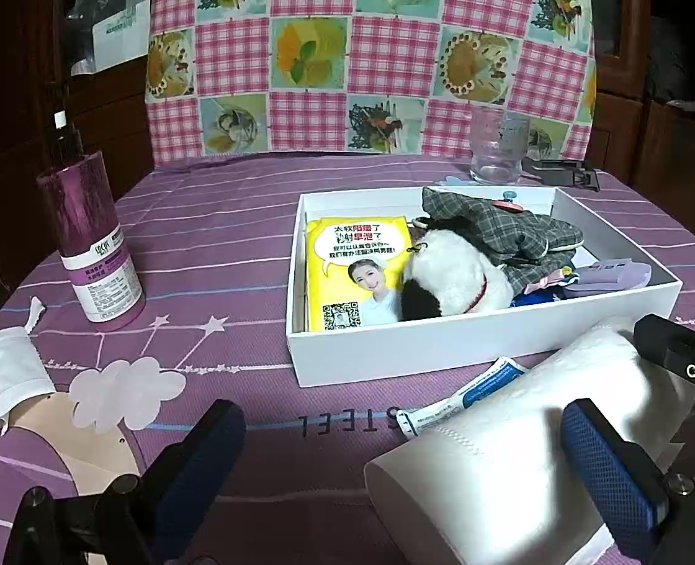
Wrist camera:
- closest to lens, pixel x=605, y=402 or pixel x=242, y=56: pixel x=605, y=402
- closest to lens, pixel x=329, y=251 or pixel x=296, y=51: pixel x=329, y=251
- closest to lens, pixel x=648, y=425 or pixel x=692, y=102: pixel x=648, y=425
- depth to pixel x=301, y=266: 25.8 centimetres
